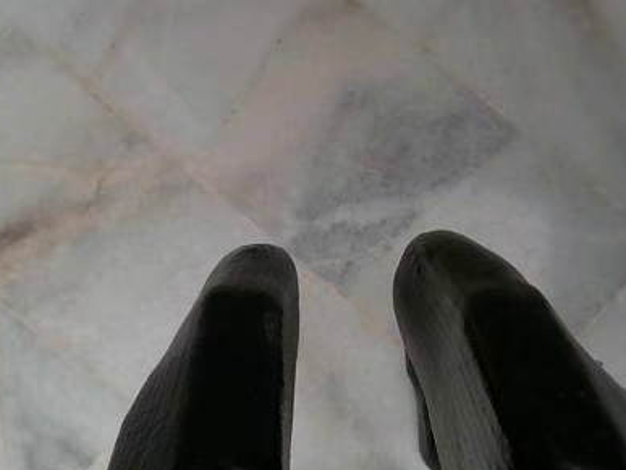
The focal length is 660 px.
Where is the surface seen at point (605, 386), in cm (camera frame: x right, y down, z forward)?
(3.2, 1.7, 7.2)

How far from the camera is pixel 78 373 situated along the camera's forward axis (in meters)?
0.703

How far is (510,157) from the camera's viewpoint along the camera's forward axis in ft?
2.245

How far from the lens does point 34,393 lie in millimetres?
706

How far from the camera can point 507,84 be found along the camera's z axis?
2.252 feet

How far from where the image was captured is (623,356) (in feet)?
2.211

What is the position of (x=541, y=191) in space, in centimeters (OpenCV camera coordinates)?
(23.6, -4.5, 68.2)

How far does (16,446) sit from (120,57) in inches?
17.20

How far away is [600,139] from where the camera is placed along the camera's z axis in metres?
0.680

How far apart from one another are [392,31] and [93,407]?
0.513 meters

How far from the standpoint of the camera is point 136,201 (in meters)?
0.701

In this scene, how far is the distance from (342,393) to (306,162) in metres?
0.244

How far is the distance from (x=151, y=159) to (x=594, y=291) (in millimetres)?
482

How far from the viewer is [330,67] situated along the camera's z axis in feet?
2.278

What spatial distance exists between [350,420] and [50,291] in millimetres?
348

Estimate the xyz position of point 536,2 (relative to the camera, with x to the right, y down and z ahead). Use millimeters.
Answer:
(235, -245, 687)

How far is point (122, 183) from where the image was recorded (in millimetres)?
702

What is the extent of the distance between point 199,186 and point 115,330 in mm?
178
